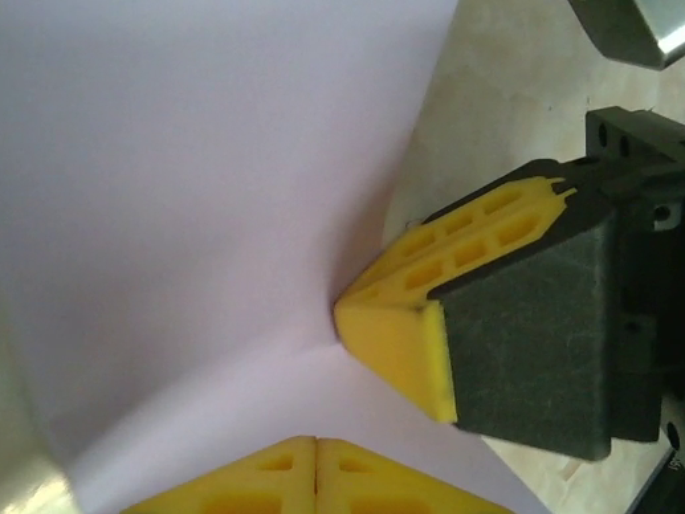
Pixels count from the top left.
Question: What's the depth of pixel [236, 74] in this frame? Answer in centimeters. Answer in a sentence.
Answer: From the lens, pixel [236, 74] is about 11.9 cm away.

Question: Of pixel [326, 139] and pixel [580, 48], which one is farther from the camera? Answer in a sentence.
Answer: Of pixel [580, 48] and pixel [326, 139], the one with the larger depth is pixel [580, 48].

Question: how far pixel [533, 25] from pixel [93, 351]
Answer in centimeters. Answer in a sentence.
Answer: Pixel [533, 25] and pixel [93, 351] sit about 18.7 cm from each other.

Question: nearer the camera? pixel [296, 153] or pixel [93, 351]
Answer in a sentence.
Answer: Of pixel [296, 153] and pixel [93, 351], the camera is closer to pixel [93, 351].

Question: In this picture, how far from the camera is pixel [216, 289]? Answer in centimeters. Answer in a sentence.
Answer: Pixel [216, 289] is at a depth of 11.9 cm.

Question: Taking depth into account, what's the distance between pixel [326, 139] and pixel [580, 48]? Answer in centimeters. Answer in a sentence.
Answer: From pixel [326, 139] to pixel [580, 48] it is 14.6 cm.

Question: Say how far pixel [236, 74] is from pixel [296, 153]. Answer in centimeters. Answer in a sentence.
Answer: The actual distance between pixel [236, 74] and pixel [296, 153] is close to 2.4 cm.

